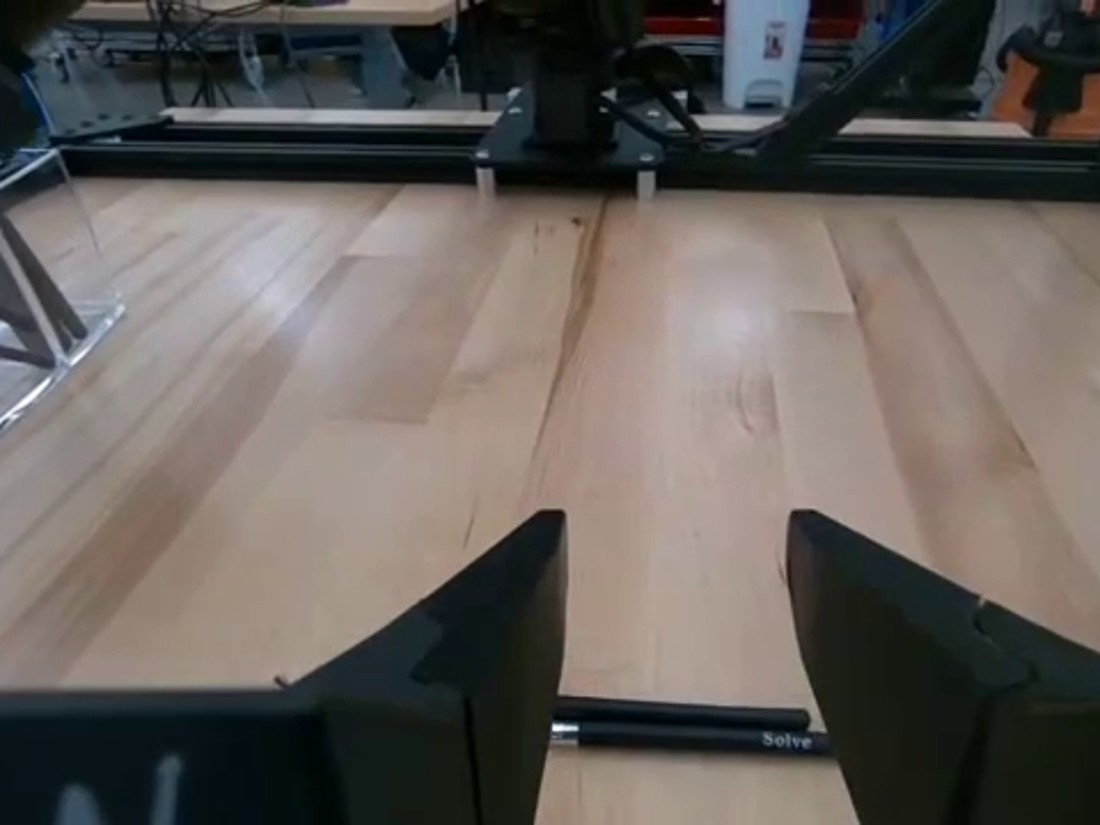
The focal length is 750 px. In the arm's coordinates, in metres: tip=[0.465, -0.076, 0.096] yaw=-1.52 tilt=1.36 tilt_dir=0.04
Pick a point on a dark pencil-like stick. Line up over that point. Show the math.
Dark pencil-like stick: pixel (690, 732)
Where the gripper would land: below the image
Error right in the image ≈ 0.012 m
Error up in the image ≈ 0.034 m
Image right, in the arm's axes = (cos(yaw), sin(yaw)) = (cos(-1.52), sin(-1.52)) = (0.051, -0.999)
Image up, in the arm's axes = (-sin(yaw), cos(yaw)) = (0.999, 0.051)
Move = error right × image right + error up × image up = 0.012 × (0.051, -0.999) + 0.034 × (0.999, 0.051) = (0.035, -0.010) m
Target = tip + move = (0.465, -0.076) + (0.035, -0.010) = (0.500, -0.086) m
Distance to move = √(0.035² + (-0.010)²) = 0.036 m
Lined up before moving (within 0.02 m)? 0.036 ≥ 0.02, so no
